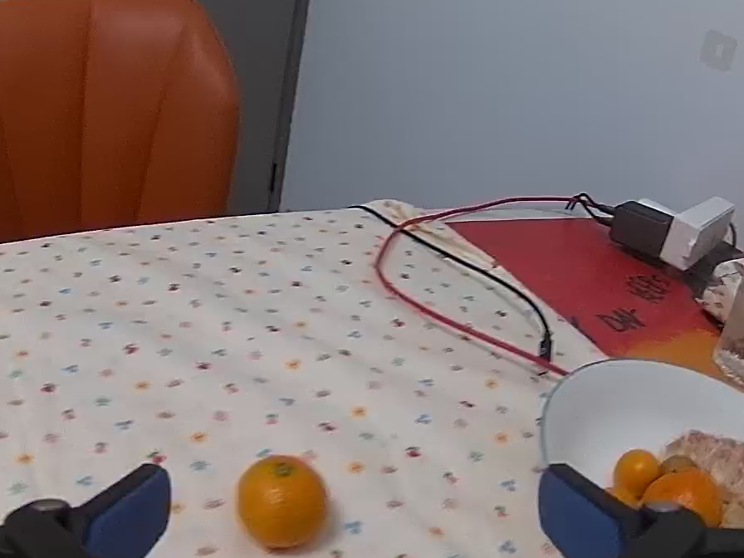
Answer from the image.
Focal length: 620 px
[request] Suppose the right side of the image were blacked out. Would the charger be hidden?
[reply] yes
[request] When the charger is pulled away from the small orange at (281, 501), which side of the charger goes first, right or left?
[reply] right
[request] In a nearest-first ordering of the small orange at (281, 501) and the charger by distance from the camera, would placing the charger first be wrong or correct?
[reply] wrong
[request] If the small orange at (281, 501) were moved to exactly where the charger is, would it look smaller in the photo?
[reply] yes
